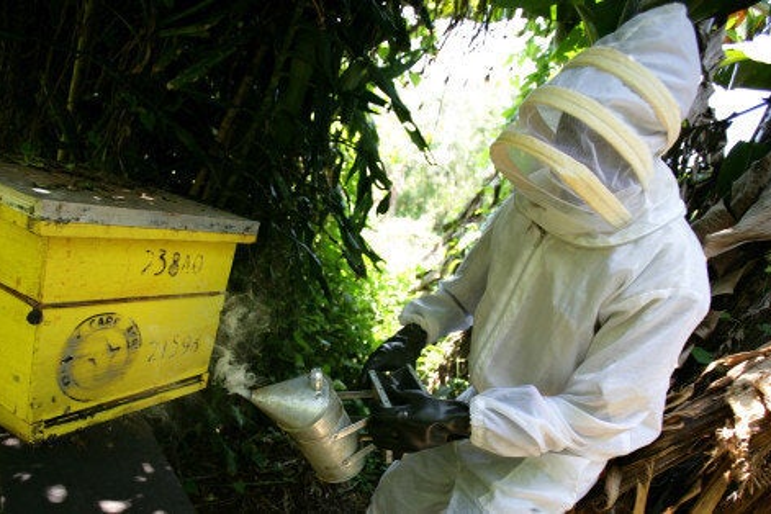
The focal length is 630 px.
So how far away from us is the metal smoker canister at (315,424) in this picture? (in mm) It's about 1059 mm away.
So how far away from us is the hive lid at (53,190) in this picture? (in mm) It's about 968 mm away.
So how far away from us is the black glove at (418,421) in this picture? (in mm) It's about 1087 mm away.
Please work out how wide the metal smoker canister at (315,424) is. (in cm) roughly 10.3 cm
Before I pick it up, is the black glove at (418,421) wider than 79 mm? yes
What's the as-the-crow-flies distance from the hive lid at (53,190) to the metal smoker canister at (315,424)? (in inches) ~22.0 in
